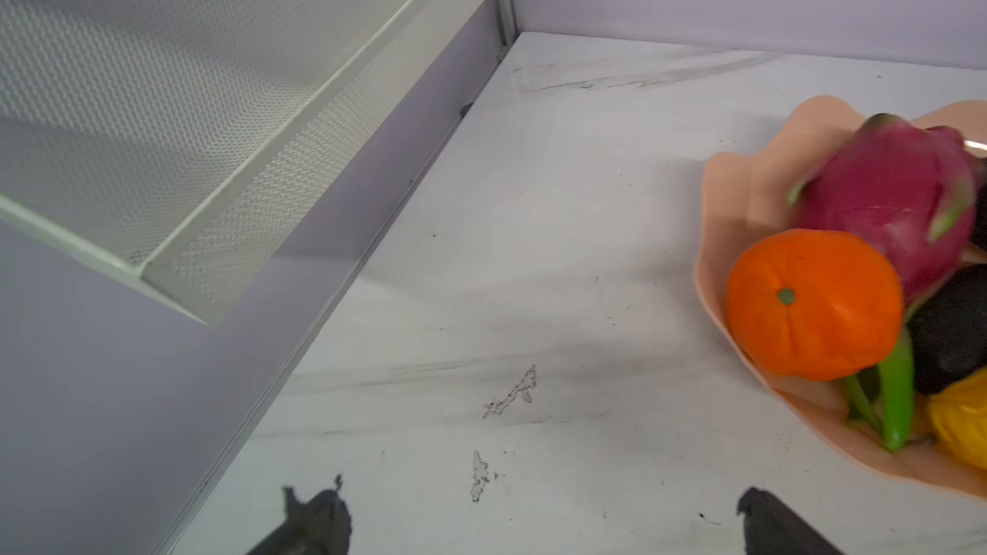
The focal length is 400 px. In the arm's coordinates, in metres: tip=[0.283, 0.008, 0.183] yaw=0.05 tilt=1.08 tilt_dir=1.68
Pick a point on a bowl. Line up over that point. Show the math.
Bowl: at (744, 186)
Spot straight below the gripper: (584, 554)
Offset right in the image ≈ 0.132 m
Offset up in the image ≈ 0.214 m
Image right, in the arm's axes = (cos(yaw), sin(yaw)) = (cos(0.05), sin(0.05)) = (0.999, 0.050)
Image up, in the arm's axes = (-sin(yaw), cos(yaw)) = (-0.050, 0.999)
Move = offset right × image right + offset up × image up = 0.132 × (0.999, 0.050) + 0.214 × (-0.050, 0.999) = (0.121, 0.220) m
Target = tip + move = (0.283, 0.008) + (0.121, 0.220) = (0.404, 0.228) m
Length of the move = √(0.121² + 0.220²) = 0.251 m
Lined up before moving (within 0.02 m)? 0.251 ≥ 0.02, so no
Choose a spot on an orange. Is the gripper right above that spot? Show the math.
Orange: at (812, 301)
Spot straight below the gripper: (584, 554)
Offset right in the image ≈ 0.109 m
Offset up in the image ≈ 0.082 m
Image right, in the arm's axes = (cos(yaw), sin(yaw)) = (cos(0.05), sin(0.05)) = (0.999, 0.050)
Image up, in the arm's axes = (-sin(yaw), cos(yaw)) = (-0.050, 0.999)
Move = offset right × image right + offset up × image up = 0.109 × (0.999, 0.050) + 0.082 × (-0.050, 0.999) = (0.105, 0.087) m
Target = tip + move = (0.283, 0.008) + (0.105, 0.087) = (0.388, 0.095) m
Length of the move = √(0.105² + 0.087²) = 0.136 m
Lined up (within 0.02 m)? 0.136 ≥ 0.02, so no
